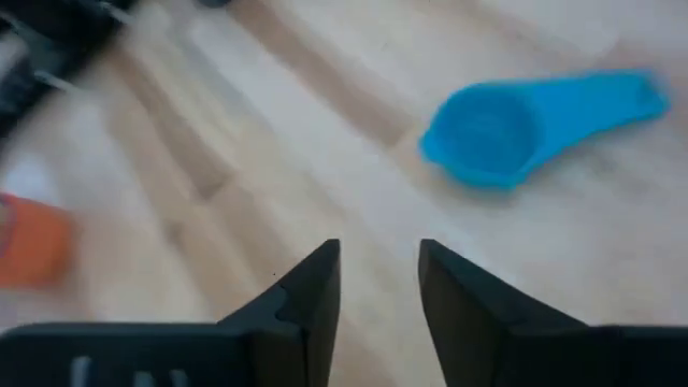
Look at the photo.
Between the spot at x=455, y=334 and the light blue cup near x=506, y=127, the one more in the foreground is the spot at x=455, y=334.
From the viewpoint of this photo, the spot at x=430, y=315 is 94 mm away.
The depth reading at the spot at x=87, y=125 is 377 mm.
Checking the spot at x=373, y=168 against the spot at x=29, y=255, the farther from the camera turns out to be the spot at x=29, y=255.
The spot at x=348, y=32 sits 288 mm from the camera.
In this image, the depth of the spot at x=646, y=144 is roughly 192 mm.
